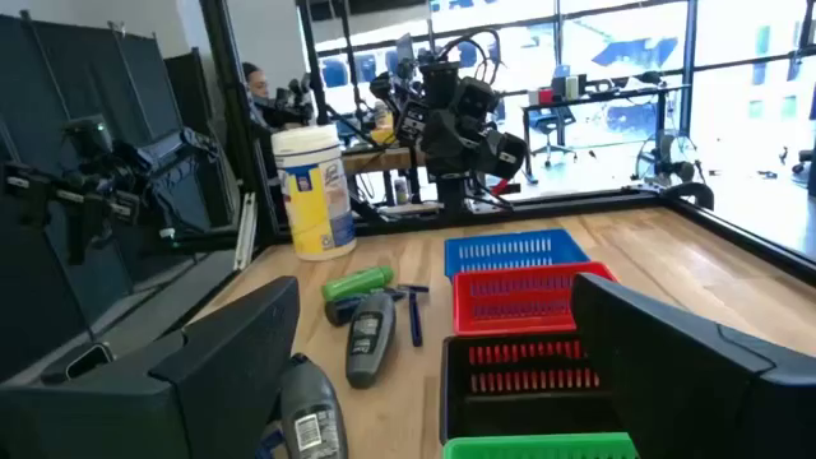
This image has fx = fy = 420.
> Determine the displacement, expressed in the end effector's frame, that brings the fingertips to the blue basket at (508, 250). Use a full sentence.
Move 11.8 cm to the right, 15.8 cm down and 39.8 cm forward.
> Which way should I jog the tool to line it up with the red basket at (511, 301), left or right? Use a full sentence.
The lateral correction needed for the red basket at (511, 301) is to the right.
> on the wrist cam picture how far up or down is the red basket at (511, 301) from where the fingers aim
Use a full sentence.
In the tool frame, the up-or-down offset from the tool line to the red basket at (511, 301) is 17.1 cm down.
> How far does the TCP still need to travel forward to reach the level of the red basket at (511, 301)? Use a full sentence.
For the fingertips to be even with the red basket at (511, 301), the arm must advance 29.3 cm.
